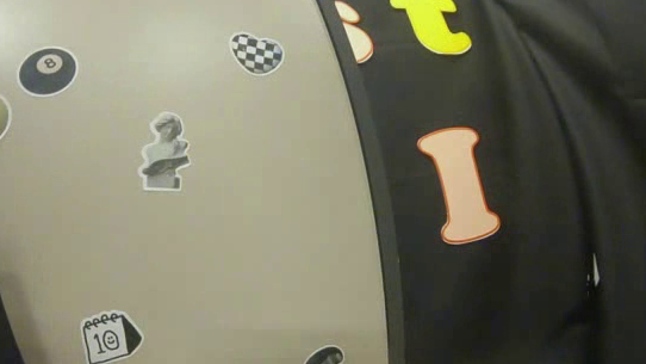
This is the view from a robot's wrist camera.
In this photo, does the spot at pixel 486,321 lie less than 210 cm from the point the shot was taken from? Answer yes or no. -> yes
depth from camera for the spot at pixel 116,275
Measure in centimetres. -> Close to 21.0 cm.
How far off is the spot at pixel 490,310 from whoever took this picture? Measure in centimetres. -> Somewhere near 85.6 cm.
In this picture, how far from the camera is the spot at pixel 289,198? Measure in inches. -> Approximately 12.1 in.
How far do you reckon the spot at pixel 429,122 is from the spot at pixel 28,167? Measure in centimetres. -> Estimated: 87.4 cm.
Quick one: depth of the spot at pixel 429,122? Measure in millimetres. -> Close to 916 mm.
